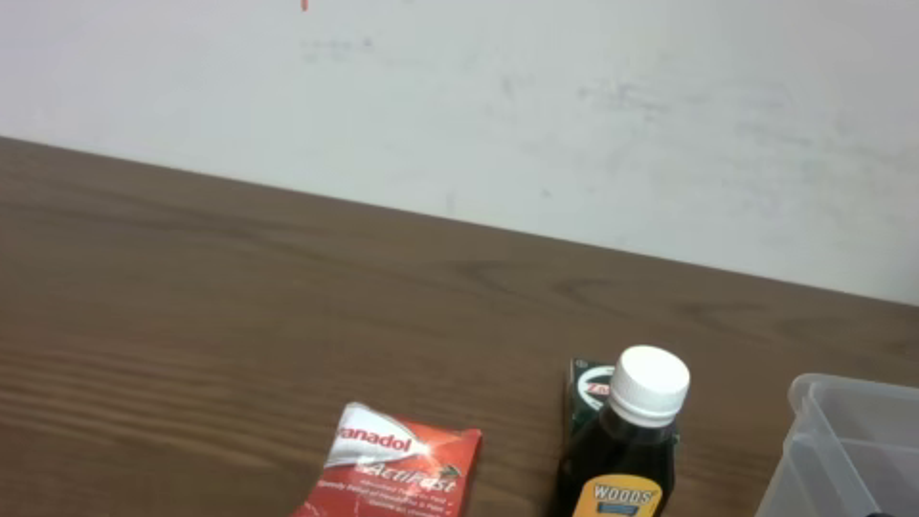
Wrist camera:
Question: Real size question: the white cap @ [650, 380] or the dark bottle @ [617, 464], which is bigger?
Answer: dark bottle

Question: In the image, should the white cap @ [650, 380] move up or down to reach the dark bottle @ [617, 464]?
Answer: down

